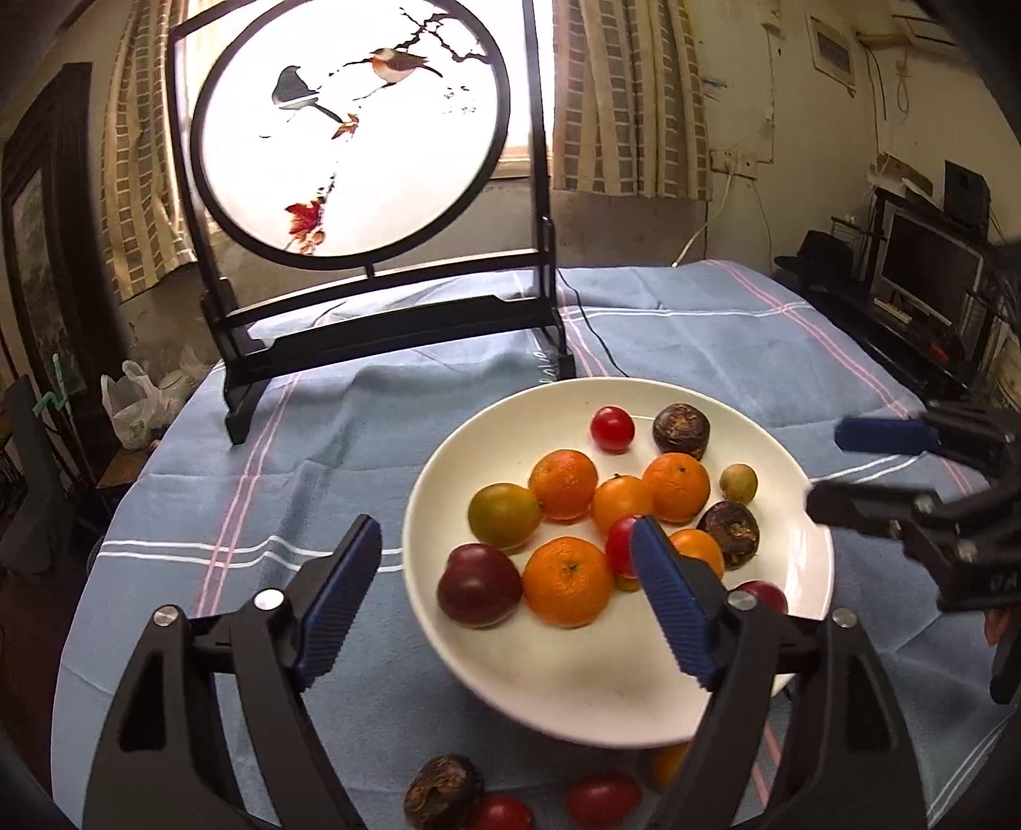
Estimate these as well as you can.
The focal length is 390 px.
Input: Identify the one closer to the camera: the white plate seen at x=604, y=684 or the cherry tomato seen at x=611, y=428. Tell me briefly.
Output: The white plate is nearer the lens.
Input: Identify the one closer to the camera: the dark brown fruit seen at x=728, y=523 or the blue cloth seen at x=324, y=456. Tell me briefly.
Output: The dark brown fruit is nearer the lens.
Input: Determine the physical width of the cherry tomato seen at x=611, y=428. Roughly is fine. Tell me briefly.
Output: That'd be about 32 millimetres.
